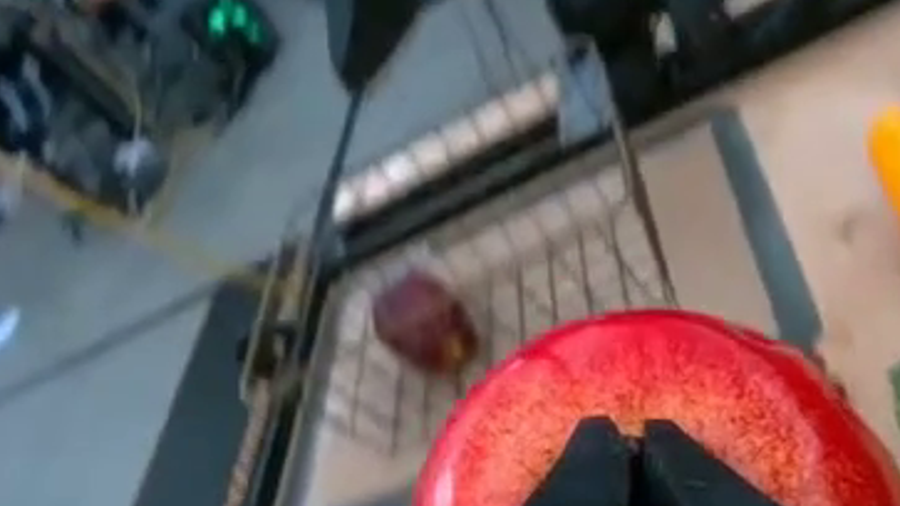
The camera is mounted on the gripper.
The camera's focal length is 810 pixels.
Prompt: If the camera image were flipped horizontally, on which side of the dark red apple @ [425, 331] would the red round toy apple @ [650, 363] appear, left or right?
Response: Left

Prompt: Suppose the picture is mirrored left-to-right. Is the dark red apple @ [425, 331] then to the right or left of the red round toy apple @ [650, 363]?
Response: Right

